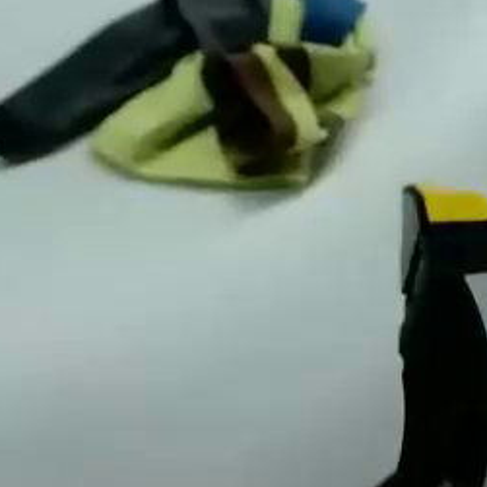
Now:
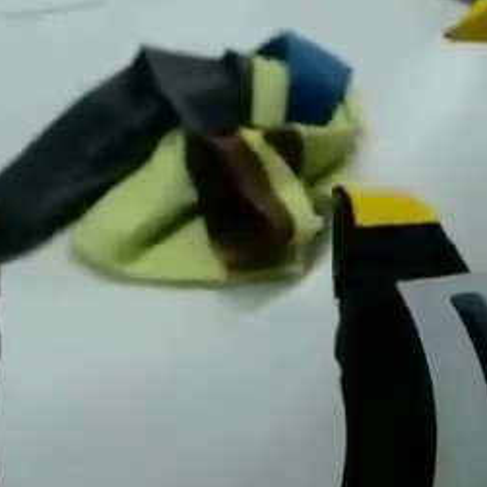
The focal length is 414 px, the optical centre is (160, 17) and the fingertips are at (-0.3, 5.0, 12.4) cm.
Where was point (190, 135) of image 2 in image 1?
[209, 55]
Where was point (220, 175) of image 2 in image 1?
[233, 87]
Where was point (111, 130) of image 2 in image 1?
[136, 51]
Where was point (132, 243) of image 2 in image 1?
[148, 146]
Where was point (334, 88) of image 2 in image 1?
[346, 18]
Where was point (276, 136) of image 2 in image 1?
[287, 53]
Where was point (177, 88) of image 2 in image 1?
[200, 16]
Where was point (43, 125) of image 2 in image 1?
[70, 48]
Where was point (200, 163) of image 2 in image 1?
[216, 79]
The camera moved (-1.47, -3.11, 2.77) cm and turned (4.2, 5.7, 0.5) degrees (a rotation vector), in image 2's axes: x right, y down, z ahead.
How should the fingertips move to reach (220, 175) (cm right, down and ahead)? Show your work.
In image 1: (233, 87)
Lens distortion: too large to triangulate
Estimated depth ≈ 22.7 cm
Right of the camera ≈ 3.5 cm
Down from the camera ≈ 9.2 cm
Offset = (right, down, depth) − fingertips = (3.5, 9.2, 22.7) − (-0.3, 5.0, 12.4) = (3.8, 4.2, 10.3) cm
Between the fingers? no
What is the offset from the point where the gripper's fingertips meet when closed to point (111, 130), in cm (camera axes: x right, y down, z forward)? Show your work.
In image 1: (136, 51)
Lens distortion: too large to triangulate
Estimated depth ≈ 28.2 cm
Right of the camera ≈ -3.5 cm
Down from the camera ≈ 8.0 cm
Offset = (right, down, depth) − fingertips = (-3.5, 8.0, 28.2) − (-0.3, 5.0, 12.4) = (-3.2, 3.0, 15.8) cm
Between the fingers? no
